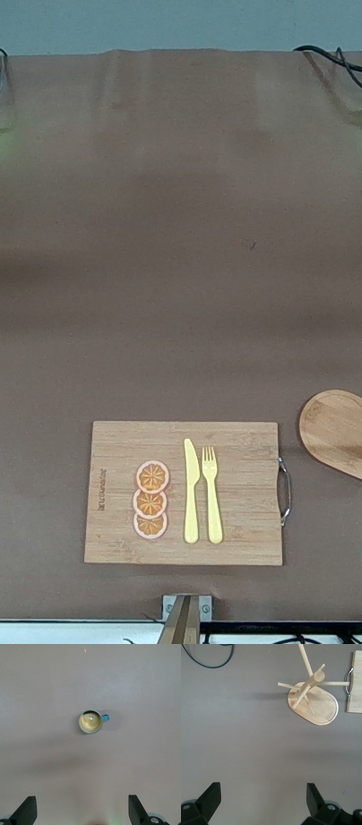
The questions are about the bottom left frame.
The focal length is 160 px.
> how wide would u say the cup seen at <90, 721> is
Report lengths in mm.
Close to 94 mm.
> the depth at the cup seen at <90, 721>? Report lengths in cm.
Depth: 61.3 cm.
